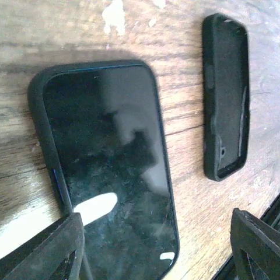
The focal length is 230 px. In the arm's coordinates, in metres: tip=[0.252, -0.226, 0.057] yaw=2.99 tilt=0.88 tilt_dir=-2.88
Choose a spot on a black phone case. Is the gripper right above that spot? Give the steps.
Black phone case: pixel (226, 96)
Going straight down, the gripper lands at: (101, 201)
Gap right in the image ≈ 0.149 m
Gap up in the image ≈ 0.062 m
Image right, in the arm's axes = (cos(yaw), sin(yaw)) = (cos(2.99), sin(2.99)) = (-0.989, 0.151)
Image up, in the arm's axes = (-sin(yaw), cos(yaw)) = (-0.151, -0.989)
Move = gap right * image right + gap up * image up = 0.149 * (-0.989, 0.151) + 0.062 * (-0.151, -0.989) = (-0.157, -0.039) m
Goal = tip + move = (0.252, -0.226) + (-0.157, -0.039) = (0.095, -0.265) m
Distance to move = sqrt((-0.157)^2 + (-0.039)^2) = 0.162 m
Lined up (within 0.02 m)? 0.162 >= 0.02, so no
